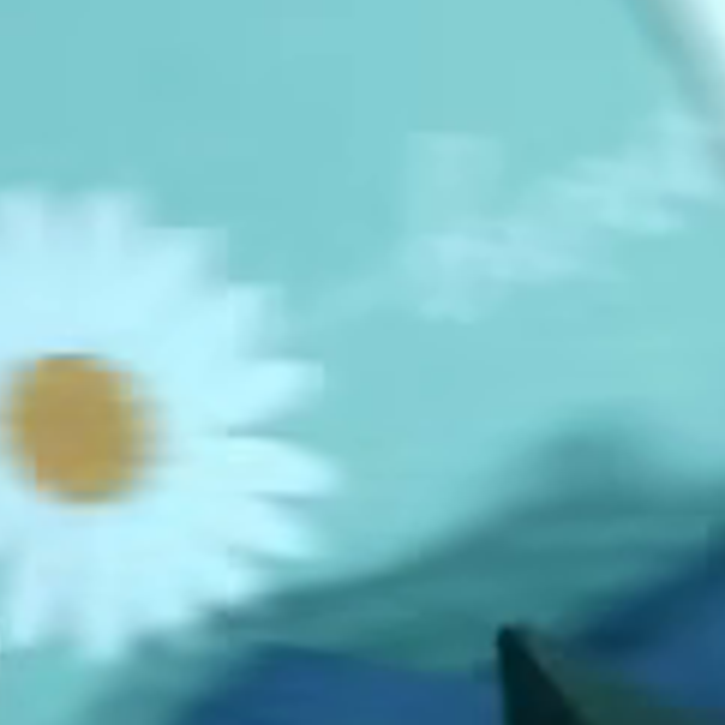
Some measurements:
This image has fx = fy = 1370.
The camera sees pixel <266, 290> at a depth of 353 mm.
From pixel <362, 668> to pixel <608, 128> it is 153 mm.
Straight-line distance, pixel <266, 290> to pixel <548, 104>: 85 mm.
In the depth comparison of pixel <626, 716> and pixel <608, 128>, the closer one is pixel <626, 716>.
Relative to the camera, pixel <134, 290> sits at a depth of 349 mm.
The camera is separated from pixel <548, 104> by 355 mm.
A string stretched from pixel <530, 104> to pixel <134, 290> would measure 111 mm.
